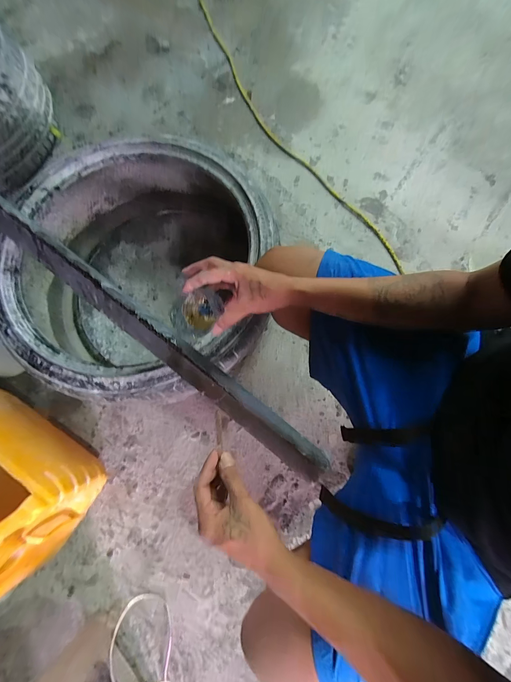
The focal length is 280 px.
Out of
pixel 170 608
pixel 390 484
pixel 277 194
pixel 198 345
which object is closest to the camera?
pixel 390 484

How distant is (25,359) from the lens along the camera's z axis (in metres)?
0.54

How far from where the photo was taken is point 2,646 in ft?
2.19

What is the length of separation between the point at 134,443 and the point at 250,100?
1145mm

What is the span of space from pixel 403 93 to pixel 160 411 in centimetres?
130.8

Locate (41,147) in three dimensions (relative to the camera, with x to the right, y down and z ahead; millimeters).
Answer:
(-686, -622, 875)

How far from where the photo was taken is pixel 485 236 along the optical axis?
809 millimetres

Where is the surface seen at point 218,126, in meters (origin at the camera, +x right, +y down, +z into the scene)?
(-0.128, -0.757, 0.948)

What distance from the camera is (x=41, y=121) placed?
843 mm

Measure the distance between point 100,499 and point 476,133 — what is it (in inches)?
60.54

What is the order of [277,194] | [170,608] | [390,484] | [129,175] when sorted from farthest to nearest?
[277,194], [129,175], [170,608], [390,484]

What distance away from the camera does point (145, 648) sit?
64.3 cm

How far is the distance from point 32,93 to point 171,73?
483 millimetres

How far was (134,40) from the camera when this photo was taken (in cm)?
101.5

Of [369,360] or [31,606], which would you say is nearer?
[369,360]

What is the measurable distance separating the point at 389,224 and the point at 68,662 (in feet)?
4.18

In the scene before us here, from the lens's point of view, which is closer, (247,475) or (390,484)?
(390,484)

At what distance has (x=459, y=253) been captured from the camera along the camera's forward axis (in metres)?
0.81

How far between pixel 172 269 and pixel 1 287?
39.1cm

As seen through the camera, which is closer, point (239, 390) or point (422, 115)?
point (239, 390)

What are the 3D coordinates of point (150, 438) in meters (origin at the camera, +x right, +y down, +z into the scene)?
(-0.271, 0.251, 0.743)

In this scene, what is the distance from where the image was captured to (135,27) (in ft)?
3.21

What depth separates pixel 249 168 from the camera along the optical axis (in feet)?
2.93
